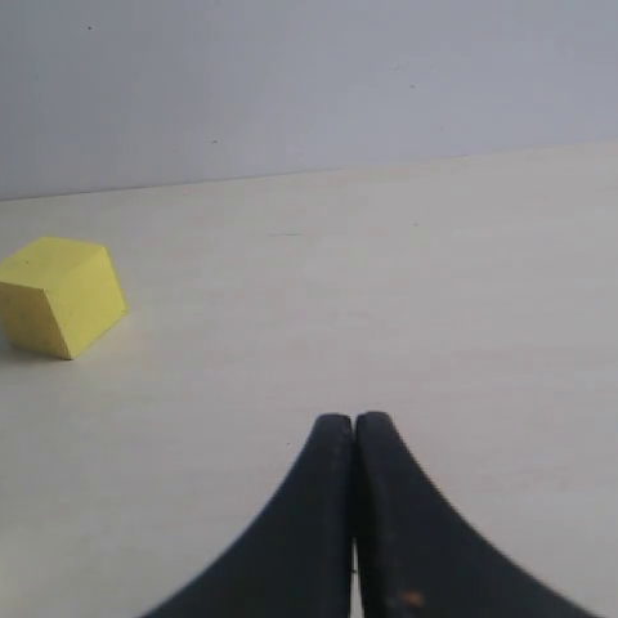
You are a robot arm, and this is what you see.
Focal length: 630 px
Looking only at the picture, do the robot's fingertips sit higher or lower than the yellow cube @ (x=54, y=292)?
lower

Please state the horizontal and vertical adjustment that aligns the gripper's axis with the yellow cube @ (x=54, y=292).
7.5 in to the left, 3.1 in down

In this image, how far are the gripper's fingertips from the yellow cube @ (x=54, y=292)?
14.1 in

